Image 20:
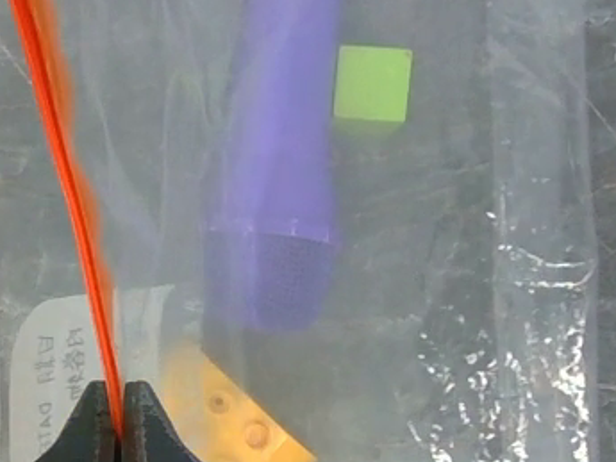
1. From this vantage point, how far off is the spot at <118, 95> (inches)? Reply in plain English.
Maybe 11.4 inches.
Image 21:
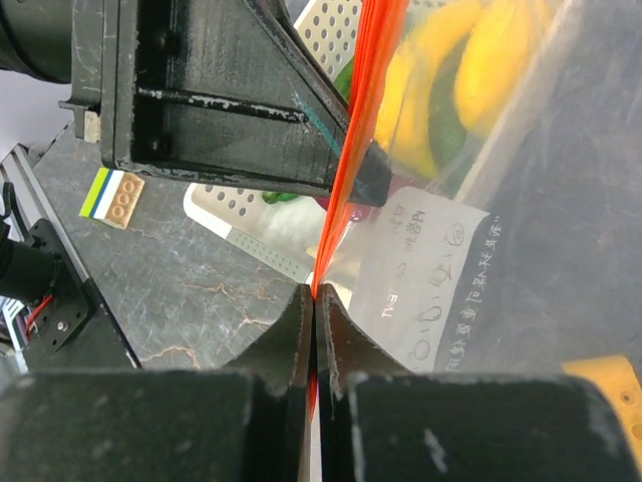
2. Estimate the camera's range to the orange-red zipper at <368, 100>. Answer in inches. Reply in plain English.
The camera is 5.2 inches from the orange-red zipper at <368, 100>.
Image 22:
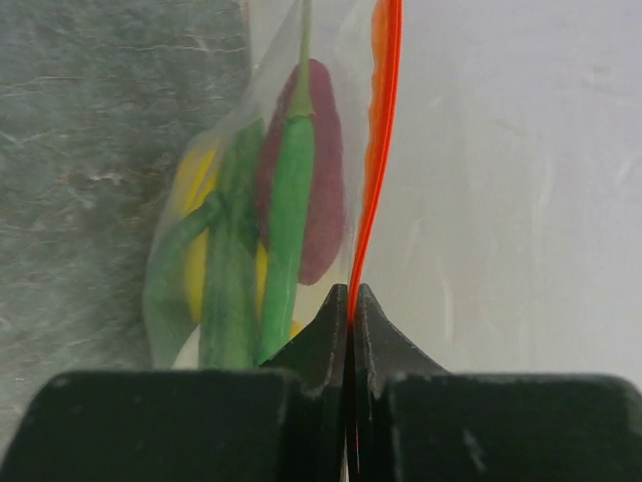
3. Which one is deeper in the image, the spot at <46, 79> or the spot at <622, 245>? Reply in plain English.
The spot at <46, 79>, it's more distant.
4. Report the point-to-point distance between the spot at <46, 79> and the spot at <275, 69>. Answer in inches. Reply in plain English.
roughly 7.1 inches
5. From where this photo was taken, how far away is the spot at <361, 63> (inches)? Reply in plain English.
I'd estimate 15.1 inches.
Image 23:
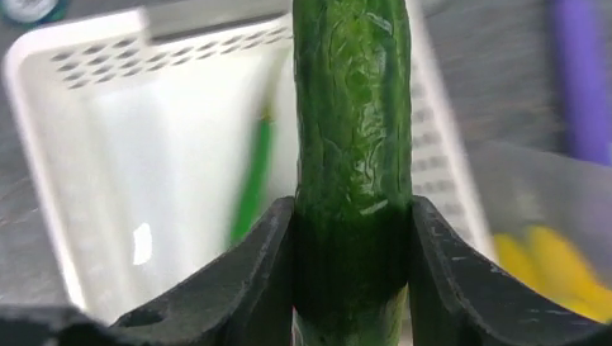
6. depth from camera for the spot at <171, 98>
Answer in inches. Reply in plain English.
The spot at <171, 98> sits about 13.9 inches away.
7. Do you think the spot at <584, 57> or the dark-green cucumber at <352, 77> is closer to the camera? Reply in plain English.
The dark-green cucumber at <352, 77> is closer.
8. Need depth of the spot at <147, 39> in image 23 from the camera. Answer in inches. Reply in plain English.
Roughly 11.3 inches.
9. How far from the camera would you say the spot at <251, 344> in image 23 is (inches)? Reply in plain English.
The camera is 3.3 inches from the spot at <251, 344> in image 23.
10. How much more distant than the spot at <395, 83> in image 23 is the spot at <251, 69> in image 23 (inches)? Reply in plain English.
by 9.5 inches
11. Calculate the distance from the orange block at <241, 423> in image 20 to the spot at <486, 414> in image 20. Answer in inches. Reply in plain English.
roughly 3.9 inches
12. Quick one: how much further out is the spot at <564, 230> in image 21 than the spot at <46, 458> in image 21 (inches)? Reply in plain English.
About 10.6 inches.
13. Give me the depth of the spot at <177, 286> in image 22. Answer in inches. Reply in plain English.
Around 13.0 inches.
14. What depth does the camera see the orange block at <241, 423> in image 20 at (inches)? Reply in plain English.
Around 9.7 inches.
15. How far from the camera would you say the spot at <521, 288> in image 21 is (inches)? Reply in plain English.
It's 11.8 inches away.
